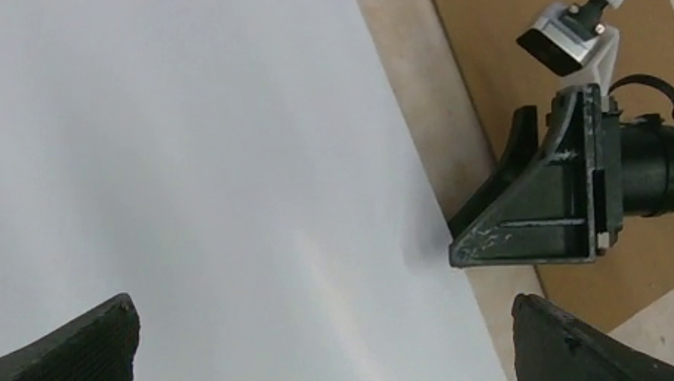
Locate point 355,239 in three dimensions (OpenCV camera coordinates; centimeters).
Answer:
(1.1, 3.2, 40.6)

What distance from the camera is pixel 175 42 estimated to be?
37.8cm

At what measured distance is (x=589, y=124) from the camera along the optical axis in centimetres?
36.3

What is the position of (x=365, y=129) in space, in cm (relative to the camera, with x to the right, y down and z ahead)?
(1.9, -4.0, 43.1)

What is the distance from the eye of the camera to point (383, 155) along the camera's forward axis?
43.3 centimetres

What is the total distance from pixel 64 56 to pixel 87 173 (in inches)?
2.56

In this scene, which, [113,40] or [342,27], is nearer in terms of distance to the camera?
[113,40]

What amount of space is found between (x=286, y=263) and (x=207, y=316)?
0.189 feet

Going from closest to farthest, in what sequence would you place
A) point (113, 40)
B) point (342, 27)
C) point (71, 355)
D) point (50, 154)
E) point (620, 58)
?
point (71, 355) < point (50, 154) < point (113, 40) < point (342, 27) < point (620, 58)

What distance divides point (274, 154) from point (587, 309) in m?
0.279

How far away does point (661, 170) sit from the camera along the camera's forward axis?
384 mm

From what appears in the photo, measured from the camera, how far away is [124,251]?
0.335 meters

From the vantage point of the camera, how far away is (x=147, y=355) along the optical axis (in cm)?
32.7

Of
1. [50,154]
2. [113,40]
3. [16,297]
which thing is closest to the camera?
[16,297]

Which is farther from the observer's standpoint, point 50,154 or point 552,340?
point 50,154

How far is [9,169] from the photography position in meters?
0.316

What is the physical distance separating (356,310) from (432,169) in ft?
0.391

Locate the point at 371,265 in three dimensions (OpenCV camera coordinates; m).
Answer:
(0.022, 0.048, 0.408)

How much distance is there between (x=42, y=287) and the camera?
0.311 m

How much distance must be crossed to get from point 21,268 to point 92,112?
0.297 ft

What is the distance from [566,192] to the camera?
369 mm

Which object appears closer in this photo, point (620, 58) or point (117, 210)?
point (117, 210)

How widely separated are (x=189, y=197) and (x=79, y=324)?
244mm
